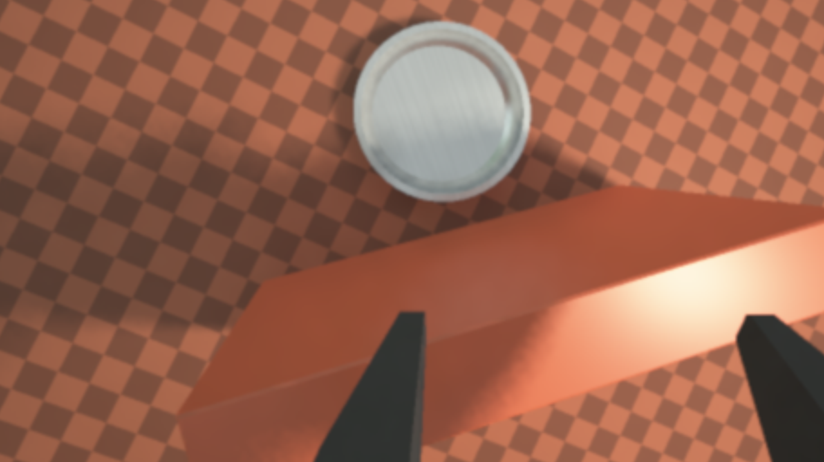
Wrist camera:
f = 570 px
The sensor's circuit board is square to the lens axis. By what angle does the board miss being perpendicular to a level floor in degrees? 80
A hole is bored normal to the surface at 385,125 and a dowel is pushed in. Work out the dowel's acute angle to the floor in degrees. 90
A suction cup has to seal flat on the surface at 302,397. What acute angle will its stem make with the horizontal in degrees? 90
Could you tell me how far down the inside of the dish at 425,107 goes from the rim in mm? 11
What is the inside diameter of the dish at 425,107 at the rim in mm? 75
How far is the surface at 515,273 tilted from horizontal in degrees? 90
